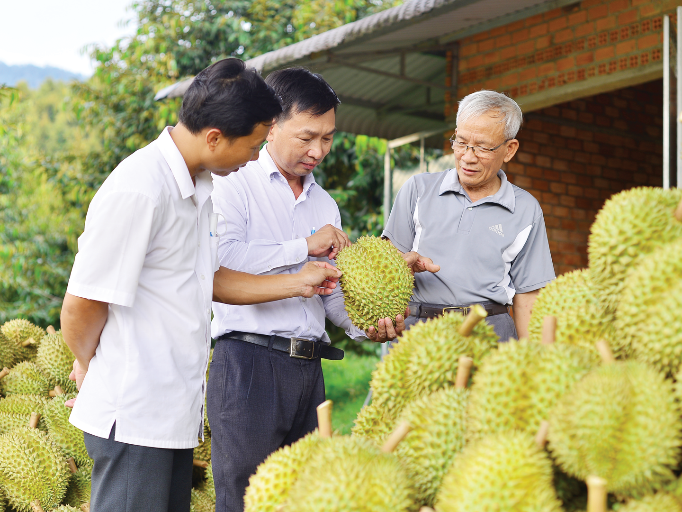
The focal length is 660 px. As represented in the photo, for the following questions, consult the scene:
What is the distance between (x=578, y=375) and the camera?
3.99 feet

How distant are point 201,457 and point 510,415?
7.39 feet

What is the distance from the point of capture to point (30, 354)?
3773 mm

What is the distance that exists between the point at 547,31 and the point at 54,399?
469cm

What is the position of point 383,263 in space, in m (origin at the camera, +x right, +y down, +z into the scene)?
(0.16, 0.03, 2.48)

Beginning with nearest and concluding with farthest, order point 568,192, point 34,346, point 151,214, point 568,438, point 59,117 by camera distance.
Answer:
point 568,438, point 151,214, point 34,346, point 568,192, point 59,117

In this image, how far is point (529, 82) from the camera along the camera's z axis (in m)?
5.65

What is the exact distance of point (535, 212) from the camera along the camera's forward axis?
289 cm

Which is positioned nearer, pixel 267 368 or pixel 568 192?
pixel 267 368

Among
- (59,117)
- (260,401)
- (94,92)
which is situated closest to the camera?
(260,401)

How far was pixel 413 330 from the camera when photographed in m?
1.61

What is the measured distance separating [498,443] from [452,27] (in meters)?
4.55

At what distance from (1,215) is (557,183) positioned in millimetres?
14728

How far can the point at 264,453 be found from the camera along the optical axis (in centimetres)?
237

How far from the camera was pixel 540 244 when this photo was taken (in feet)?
9.50

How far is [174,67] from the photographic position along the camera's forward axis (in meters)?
10.4

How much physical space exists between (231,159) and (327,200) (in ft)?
3.14

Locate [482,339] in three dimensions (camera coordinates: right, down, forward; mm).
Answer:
(341, 201, 1570)

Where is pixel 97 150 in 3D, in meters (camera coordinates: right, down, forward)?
(-4.61, -1.99, 12.56)

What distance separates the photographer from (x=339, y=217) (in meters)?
2.90

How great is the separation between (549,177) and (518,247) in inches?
149

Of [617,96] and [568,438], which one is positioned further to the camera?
[617,96]

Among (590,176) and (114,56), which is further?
(114,56)
